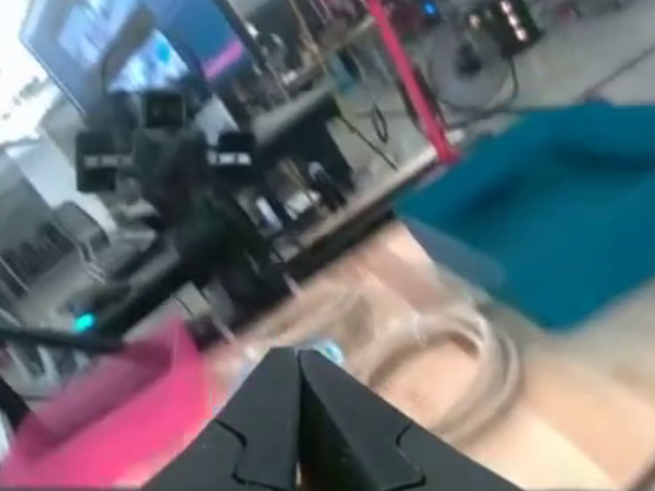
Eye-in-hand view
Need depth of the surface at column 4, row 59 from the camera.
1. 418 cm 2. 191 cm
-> 1.
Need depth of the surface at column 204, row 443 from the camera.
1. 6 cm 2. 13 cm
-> 1.
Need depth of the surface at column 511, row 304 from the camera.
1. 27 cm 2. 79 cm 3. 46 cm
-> 3.
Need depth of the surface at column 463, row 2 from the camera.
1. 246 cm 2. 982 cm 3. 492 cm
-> 3.
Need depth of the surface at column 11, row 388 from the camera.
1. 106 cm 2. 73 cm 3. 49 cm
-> 2.
